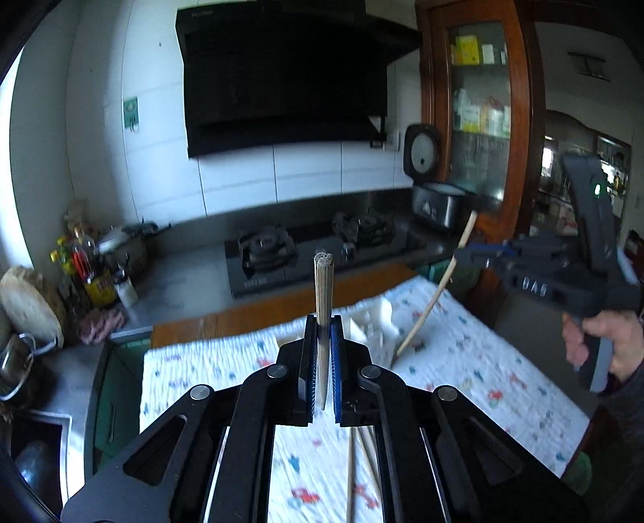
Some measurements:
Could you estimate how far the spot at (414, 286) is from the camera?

68.0 cm

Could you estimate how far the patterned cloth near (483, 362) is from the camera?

41.3 cm

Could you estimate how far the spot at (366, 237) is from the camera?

98.8 cm

